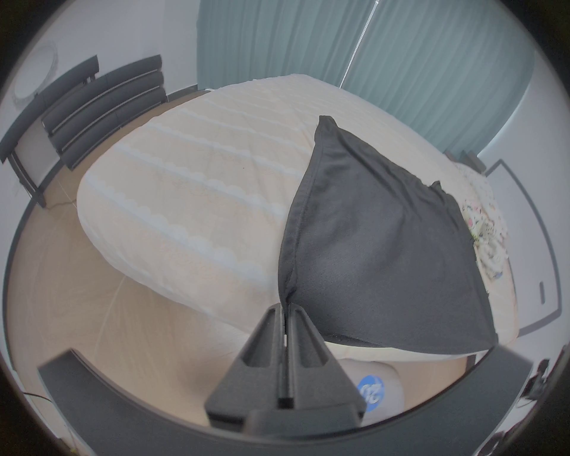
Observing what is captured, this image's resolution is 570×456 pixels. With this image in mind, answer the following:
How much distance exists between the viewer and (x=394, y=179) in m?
0.266

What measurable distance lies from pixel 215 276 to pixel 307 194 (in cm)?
14.3

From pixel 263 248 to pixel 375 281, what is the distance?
141 mm

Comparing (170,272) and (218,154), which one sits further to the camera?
(218,154)

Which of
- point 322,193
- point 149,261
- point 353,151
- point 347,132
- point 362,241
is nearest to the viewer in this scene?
point 149,261

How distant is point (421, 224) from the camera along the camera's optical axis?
0.229 metres

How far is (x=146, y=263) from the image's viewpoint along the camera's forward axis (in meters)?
0.132

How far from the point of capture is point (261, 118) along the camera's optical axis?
305 mm

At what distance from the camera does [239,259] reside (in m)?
0.145

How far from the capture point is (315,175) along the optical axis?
217mm

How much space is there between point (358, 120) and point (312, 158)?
419mm

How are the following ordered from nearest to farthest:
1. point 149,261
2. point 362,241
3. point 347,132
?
point 149,261 → point 362,241 → point 347,132

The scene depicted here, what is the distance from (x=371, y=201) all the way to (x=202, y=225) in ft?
0.782

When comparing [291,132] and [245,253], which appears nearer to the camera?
[245,253]

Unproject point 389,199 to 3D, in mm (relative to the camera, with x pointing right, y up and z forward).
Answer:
(186, 51, 235)

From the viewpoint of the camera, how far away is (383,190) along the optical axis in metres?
0.243

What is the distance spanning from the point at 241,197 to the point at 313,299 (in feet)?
0.460

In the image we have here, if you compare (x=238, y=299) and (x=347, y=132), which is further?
(x=347, y=132)

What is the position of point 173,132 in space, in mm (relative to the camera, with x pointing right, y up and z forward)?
(-205, 178, 219)

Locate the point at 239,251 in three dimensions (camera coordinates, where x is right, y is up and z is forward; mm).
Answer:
(-44, -23, 148)

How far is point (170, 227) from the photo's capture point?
143 millimetres

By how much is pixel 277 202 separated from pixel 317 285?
0.107 metres

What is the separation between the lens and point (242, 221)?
0.164m
